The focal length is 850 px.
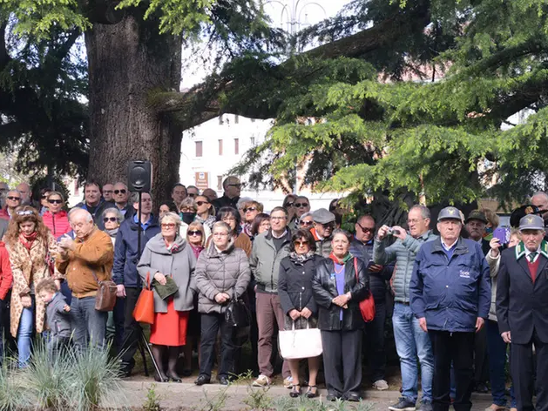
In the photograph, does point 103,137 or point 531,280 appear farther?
point 103,137

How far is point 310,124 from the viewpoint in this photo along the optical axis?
997cm

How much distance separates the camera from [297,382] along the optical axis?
9.23m

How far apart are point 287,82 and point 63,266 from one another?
11.8 feet

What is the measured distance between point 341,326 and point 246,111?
12.3 ft

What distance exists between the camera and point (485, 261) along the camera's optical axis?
26.7ft

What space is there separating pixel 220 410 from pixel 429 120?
370 centimetres

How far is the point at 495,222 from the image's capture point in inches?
406

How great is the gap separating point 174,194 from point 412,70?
4309 mm

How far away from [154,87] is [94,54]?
1.24 m

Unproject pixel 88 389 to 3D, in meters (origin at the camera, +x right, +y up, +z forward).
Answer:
(-1.54, -1.53, 7.10)

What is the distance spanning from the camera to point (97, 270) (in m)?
9.74

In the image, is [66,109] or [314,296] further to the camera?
[66,109]

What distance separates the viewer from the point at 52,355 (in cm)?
838

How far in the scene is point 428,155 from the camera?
829cm

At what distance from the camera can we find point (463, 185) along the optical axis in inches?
344

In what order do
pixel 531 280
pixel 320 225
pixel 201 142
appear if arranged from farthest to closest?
pixel 201 142, pixel 320 225, pixel 531 280

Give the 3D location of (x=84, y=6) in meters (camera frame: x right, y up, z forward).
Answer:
(-2.41, 2.53, 10.87)

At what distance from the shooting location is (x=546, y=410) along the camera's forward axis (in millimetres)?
7764

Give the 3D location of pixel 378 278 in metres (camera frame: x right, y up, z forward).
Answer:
(1.19, -0.83, 9.73)

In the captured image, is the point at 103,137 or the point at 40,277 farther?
the point at 103,137

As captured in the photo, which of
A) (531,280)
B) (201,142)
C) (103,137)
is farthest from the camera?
(201,142)

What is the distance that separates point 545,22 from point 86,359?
5203 millimetres
